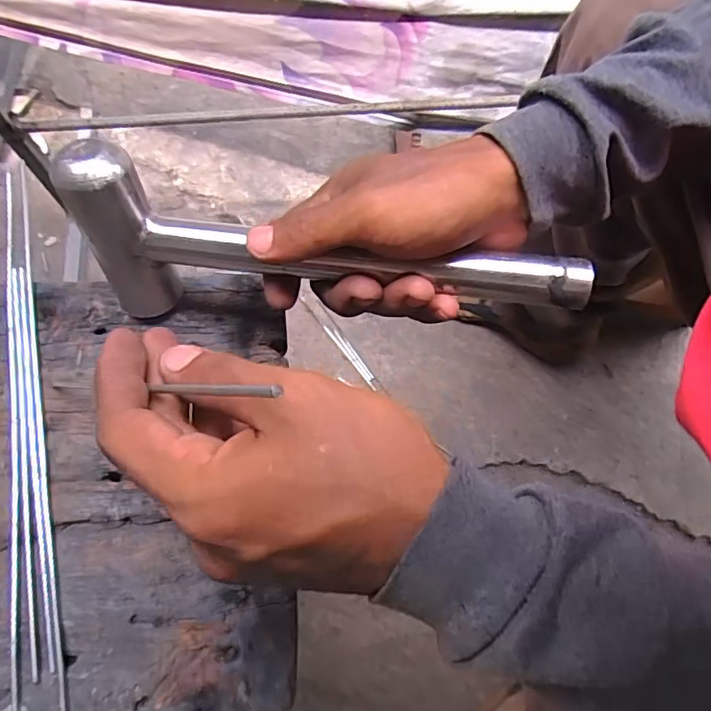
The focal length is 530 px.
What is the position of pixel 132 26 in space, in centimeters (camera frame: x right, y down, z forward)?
(-28.0, -41.3, 67.1)

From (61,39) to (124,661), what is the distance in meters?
0.766

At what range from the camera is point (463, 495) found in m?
0.167

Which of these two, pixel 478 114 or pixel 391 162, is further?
pixel 478 114

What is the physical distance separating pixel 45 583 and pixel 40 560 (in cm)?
1.2

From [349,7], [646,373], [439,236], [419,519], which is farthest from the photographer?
[646,373]

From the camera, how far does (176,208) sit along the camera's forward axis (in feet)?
2.681

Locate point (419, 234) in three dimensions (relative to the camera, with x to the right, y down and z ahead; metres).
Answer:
(0.028, -0.053, 0.234)

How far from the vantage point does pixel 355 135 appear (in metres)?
0.847

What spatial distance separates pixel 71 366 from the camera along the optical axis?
31.6 centimetres

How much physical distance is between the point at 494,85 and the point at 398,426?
606mm

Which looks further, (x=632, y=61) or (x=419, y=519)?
(x=632, y=61)

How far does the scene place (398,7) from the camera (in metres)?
0.592

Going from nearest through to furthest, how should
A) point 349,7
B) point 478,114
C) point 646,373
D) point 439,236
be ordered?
point 439,236
point 349,7
point 478,114
point 646,373

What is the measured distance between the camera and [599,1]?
0.353 m

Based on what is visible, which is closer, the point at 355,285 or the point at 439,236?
the point at 439,236

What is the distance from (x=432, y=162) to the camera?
9.29 inches

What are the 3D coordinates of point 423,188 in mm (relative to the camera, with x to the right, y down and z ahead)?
(29, -73, 233)

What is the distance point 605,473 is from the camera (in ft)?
2.328

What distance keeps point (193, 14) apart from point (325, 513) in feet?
2.275

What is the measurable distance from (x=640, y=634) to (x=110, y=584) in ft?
0.807

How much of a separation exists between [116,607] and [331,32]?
629mm

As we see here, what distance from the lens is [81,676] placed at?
26.3cm
